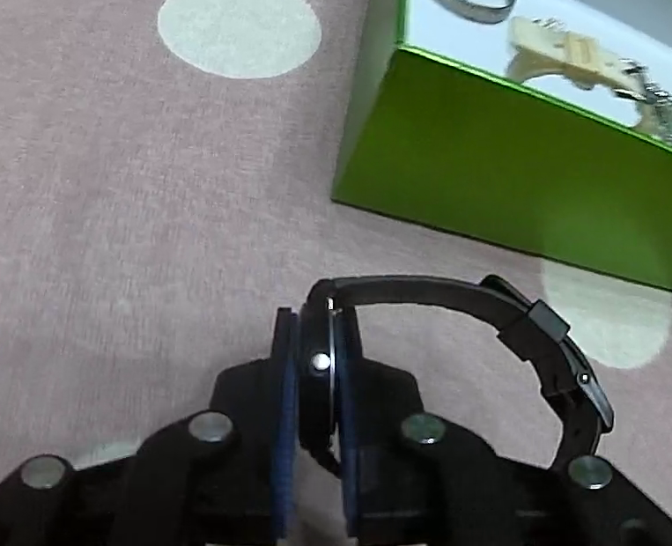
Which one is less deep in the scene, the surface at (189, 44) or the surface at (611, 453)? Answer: The surface at (611, 453)
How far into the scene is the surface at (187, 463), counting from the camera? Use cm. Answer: Approximately 7.5 centimetres
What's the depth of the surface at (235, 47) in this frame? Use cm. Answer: Approximately 20.7 centimetres
